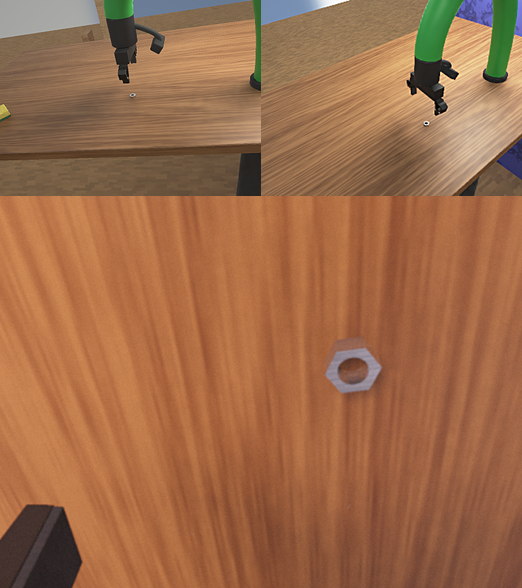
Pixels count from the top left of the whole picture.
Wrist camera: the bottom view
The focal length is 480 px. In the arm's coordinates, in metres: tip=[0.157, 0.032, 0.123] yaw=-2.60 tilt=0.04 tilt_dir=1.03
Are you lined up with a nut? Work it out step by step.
Nut: at (353, 377)
Going straight down, the gripper lands at: (315, 347)
Offset right in the image ≈ 0.014 m
Offset up in the image ≈ -0.008 m
Image right, in the arm's axes = (cos(yaw), sin(yaw)) = (cos(-2.60), sin(-2.60)) = (-0.857, -0.516)
Image up, in the arm's axes = (-sin(yaw), cos(yaw)) = (0.516, -0.857)
Move = offset right × image right + offset up × image up = 0.014 × (-0.857, -0.516) + (-0.008) × (0.516, -0.857) = (-0.016, 0.000) m
Goal = tip + move = (0.157, 0.032) + (-0.016, 0.000) = (0.141, 0.032) m
Length of the move = √((-0.016)² + 0.000²) = 0.016 m
Lined up (within 0.02 m)? 0.016 < 0.02, so yes
